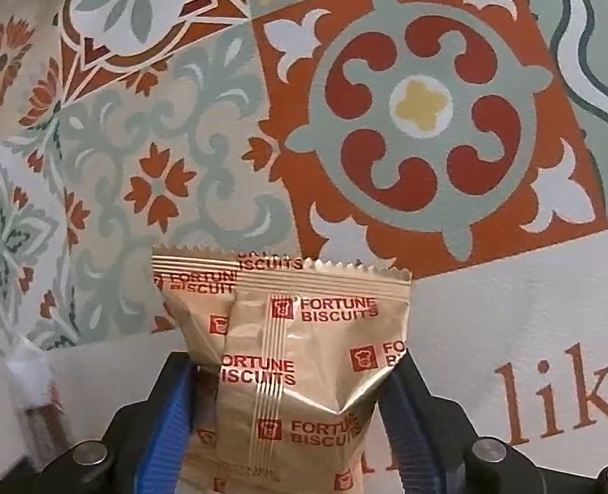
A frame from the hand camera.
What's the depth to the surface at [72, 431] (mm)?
162 millimetres
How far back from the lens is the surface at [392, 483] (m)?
0.13 metres
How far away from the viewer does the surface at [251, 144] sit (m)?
0.15 metres
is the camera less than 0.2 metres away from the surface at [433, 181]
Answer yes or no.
Yes
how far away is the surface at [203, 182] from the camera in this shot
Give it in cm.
15 centimetres
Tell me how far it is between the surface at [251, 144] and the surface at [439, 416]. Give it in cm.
10 centimetres
